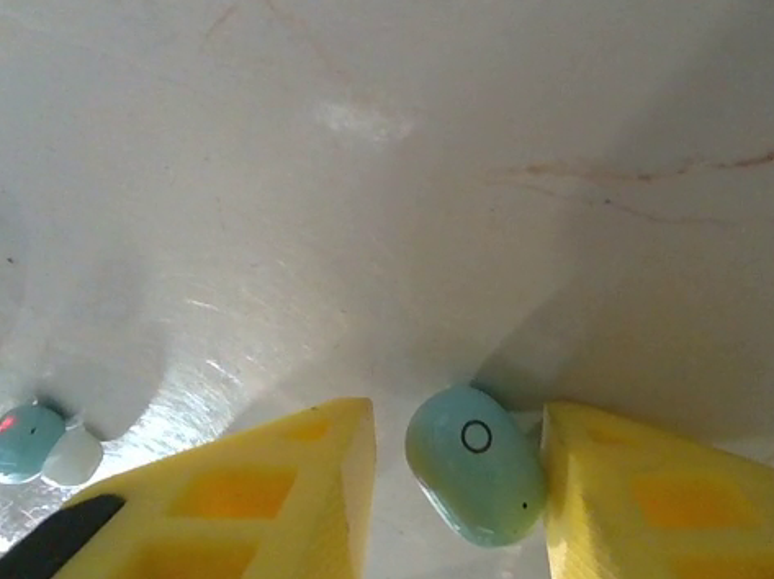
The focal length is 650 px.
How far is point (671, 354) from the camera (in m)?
0.077
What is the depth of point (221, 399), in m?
0.118
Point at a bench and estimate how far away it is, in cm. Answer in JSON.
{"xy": [617, 53], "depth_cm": 6.1}
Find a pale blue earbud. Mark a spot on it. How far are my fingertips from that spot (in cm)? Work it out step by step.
Where the fingertips would meet: at (457, 429), depth ≈ 9.4 cm
Pale blue earbud: at (477, 465), depth ≈ 8.5 cm
Forward = object depth - fingertip depth = 8.5 - 9.4 = -0.9 cm
Right of the fingertips ≈ 0.2 cm
Down from the fingertips ≈ 0.2 cm
Total distance = √(forward² + right² + down²) = √((-0.9)² + 0.2² + 0.2²) = 0.9 cm
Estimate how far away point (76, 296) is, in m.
0.118
